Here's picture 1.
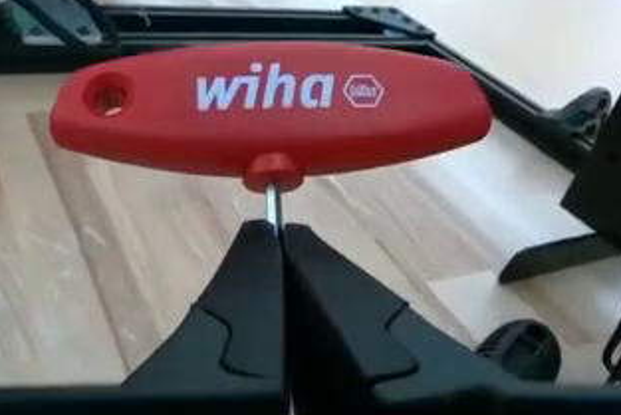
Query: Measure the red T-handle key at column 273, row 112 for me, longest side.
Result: 3.0 in
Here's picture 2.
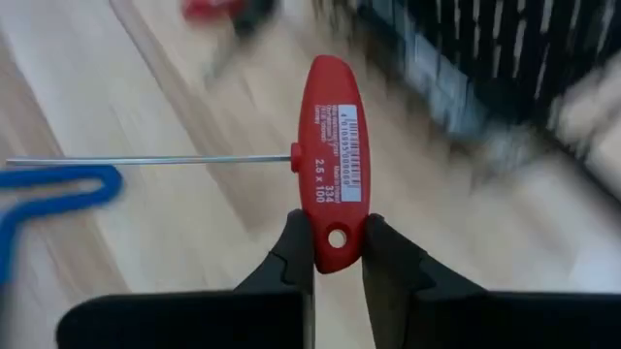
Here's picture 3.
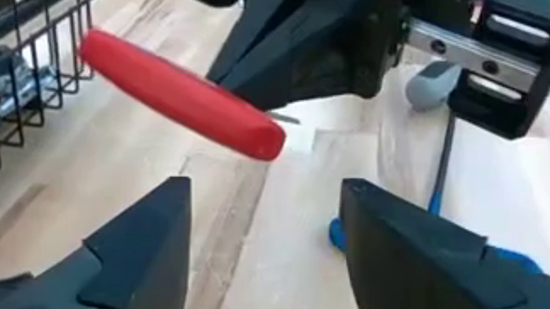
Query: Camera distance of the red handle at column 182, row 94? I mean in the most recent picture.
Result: 6.1 in
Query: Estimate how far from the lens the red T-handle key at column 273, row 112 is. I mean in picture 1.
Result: 4.3 in
